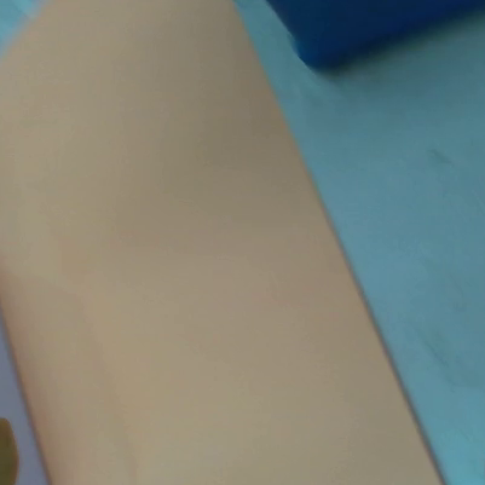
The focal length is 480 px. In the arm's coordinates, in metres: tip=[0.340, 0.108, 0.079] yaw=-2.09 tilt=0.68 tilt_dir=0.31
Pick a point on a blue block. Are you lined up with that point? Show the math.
Blue block: pixel (336, 22)
Spot straight below the gripper: (360, 372)
Error right in the picture ≈ 0.003 m
Error up in the picture ≈ 0.096 m
Picture right, in the arm's axes = (cos(yaw), sin(yaw)) = (cos(-2.09), sin(-2.09)) = (-0.496, -0.868)
Picture up, in the arm's axes = (-sin(yaw), cos(yaw)) = (0.868, -0.496)
Move = error right × picture right + error up × picture up = 0.003 × (-0.496, -0.868) + 0.096 × (0.868, -0.496) = (0.082, -0.050) m
New position = tip + move = (0.340, 0.108) + (0.082, -0.050) = (0.422, 0.058) m
Distance to move = √(0.082² + (-0.050)²) = 0.096 m
Lined up (within 0.02 m)? 0.096 ≥ 0.02, so no
